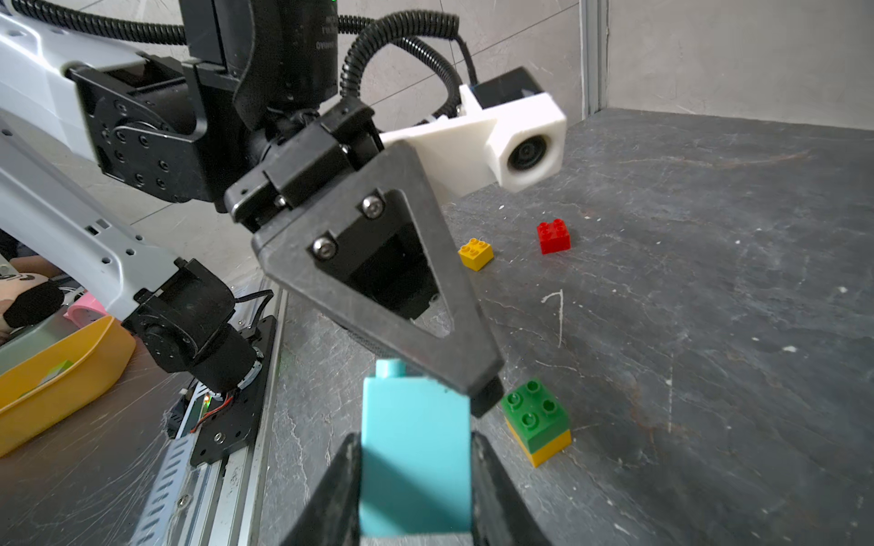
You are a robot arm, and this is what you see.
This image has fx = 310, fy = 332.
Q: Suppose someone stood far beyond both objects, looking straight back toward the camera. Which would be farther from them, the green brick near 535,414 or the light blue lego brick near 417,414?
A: The light blue lego brick.
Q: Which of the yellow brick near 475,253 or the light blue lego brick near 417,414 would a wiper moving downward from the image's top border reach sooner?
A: The yellow brick.
